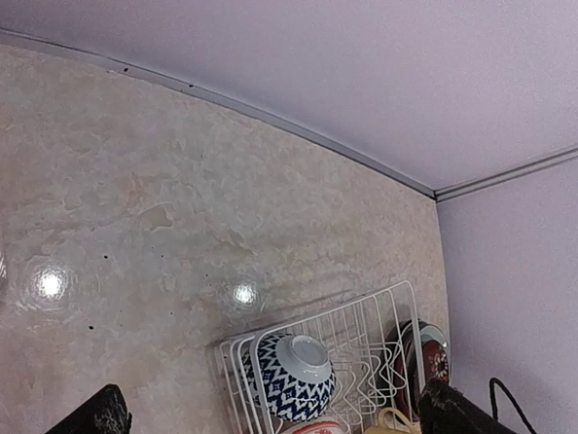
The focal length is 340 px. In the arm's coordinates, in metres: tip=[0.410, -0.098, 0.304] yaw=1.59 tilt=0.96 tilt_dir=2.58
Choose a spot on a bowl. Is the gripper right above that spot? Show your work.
Bowl: at (298, 379)
Spot straight below the gripper: (97, 352)
Offset right in the picture ~ 0.176 m
Offset up in the picture ~ -0.024 m
Picture right, in the arm's axes = (cos(yaw), sin(yaw)) = (cos(1.59), sin(1.59)) = (-0.019, 1.000)
Picture up, in the arm's axes = (-sin(yaw), cos(yaw)) = (-1.000, -0.019)
Move = offset right * picture right + offset up * picture up = 0.176 * (-0.019, 1.000) + (-0.024) * (-1.000, -0.019) = (0.021, 0.176) m
Goal = tip + move = (0.410, -0.098) + (0.021, 0.176) = (0.431, 0.078) m
Distance to move = sqrt(0.021**2 + 0.176**2) = 0.177 m
Lined up (within 0.02 m)? 0.177 >= 0.02, so no
